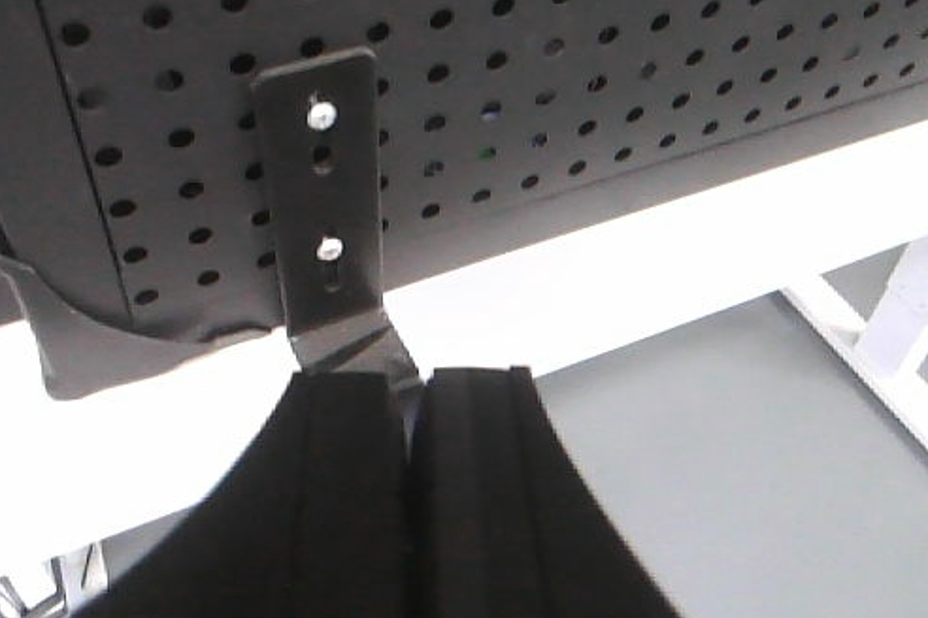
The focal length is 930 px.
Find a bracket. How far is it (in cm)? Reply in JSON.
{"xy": [314, 106], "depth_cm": 21.6}
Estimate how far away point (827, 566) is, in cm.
111.2
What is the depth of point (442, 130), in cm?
24.3
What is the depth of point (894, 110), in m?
0.330
